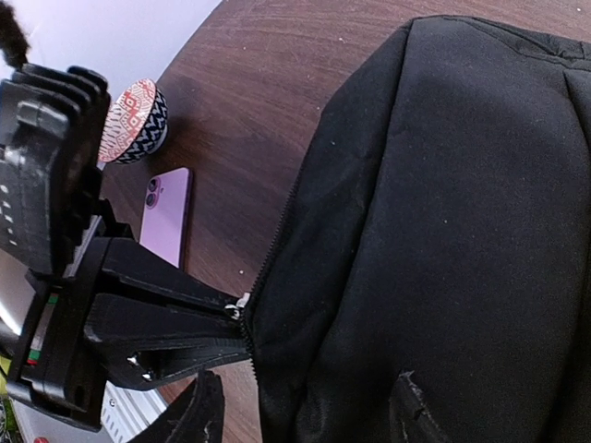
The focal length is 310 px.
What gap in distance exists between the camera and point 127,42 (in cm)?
39.5

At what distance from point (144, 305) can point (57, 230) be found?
50mm

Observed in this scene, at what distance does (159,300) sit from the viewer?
112 millimetres

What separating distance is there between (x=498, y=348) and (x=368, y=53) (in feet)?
0.88

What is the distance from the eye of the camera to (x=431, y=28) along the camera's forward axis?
147 millimetres

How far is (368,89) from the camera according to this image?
0.445ft

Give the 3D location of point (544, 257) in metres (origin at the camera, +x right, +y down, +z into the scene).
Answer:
(0.100, 0.015, 0.100)

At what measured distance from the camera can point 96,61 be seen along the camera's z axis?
374 millimetres

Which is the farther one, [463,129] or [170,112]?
[170,112]

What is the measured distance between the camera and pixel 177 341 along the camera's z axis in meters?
0.10

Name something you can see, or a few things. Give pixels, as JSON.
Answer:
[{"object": "patterned bowl", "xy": [138, 121]}]

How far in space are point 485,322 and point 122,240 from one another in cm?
15.0

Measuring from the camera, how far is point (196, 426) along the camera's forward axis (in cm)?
6.5

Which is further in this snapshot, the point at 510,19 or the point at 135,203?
the point at 135,203

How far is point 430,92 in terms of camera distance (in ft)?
0.43

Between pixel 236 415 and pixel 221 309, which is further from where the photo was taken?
pixel 236 415

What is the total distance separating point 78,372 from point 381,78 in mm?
176

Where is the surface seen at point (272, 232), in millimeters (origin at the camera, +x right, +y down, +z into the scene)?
(-23, 10, 258)
